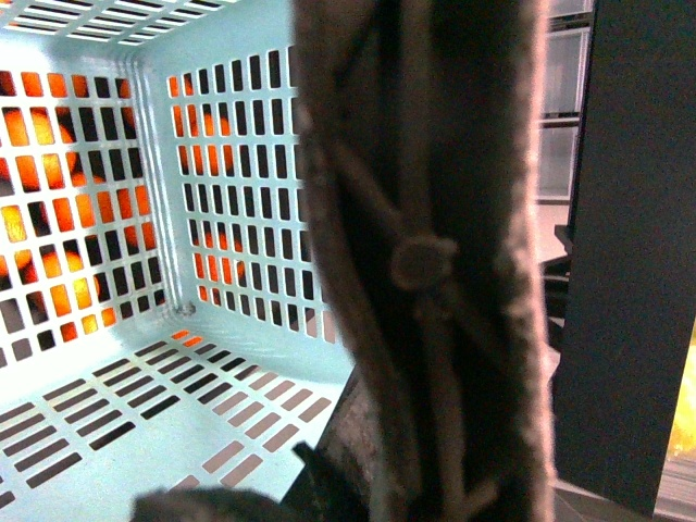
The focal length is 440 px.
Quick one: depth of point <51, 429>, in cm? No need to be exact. Depth: 26 cm.
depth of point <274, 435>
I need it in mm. Somewhere near 257 mm.
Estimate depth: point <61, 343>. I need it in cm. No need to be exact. Its depth is about 29 cm.
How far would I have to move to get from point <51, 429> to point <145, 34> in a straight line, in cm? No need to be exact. Around 25 cm.
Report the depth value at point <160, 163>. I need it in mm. 320 mm or so.
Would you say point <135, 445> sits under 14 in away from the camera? Yes
